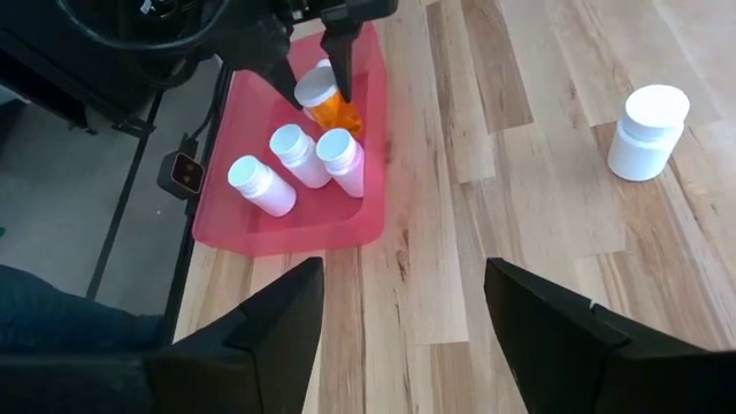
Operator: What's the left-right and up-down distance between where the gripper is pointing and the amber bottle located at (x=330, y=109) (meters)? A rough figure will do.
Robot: Left by 0.05 m and up by 0.02 m
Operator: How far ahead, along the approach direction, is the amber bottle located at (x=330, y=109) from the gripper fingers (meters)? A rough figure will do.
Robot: Around 0.26 m
